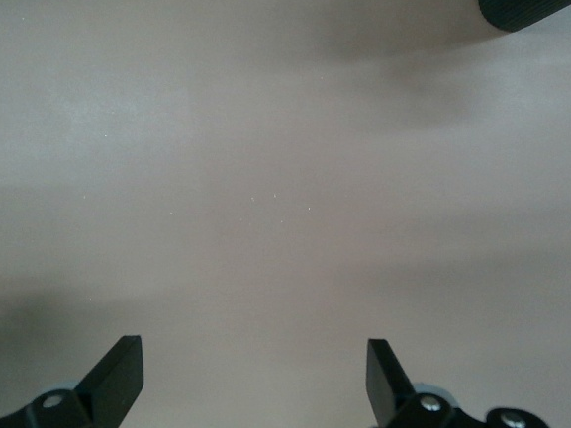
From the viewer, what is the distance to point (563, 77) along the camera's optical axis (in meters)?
0.52

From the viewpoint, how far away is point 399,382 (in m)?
0.12

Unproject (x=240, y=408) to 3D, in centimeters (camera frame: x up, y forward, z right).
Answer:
(-31.1, 61.1, -7.1)

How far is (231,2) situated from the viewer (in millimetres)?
507

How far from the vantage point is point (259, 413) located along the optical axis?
61.2 centimetres

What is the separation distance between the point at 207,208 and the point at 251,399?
314mm

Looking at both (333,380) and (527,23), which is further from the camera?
(333,380)

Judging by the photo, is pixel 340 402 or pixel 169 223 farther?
pixel 340 402

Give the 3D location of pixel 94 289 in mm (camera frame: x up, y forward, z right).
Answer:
(-114, 579, -290)

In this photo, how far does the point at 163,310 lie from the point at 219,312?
0.09 m

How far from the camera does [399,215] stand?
1.816 ft

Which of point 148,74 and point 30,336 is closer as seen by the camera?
point 148,74

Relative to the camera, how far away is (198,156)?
54.3cm

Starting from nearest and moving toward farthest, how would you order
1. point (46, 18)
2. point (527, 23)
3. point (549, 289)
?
point (527, 23), point (46, 18), point (549, 289)

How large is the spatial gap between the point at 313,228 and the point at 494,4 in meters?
0.37

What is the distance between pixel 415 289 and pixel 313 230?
0.18 meters

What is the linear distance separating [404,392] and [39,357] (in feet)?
2.19

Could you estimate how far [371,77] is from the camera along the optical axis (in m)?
0.52

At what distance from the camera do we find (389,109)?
0.53 meters

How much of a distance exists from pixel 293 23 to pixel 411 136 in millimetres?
224

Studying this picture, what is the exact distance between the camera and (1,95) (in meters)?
0.53

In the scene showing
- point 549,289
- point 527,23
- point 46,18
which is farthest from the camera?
point 549,289

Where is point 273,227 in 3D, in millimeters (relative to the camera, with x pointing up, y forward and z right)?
(-20, 559, -17)
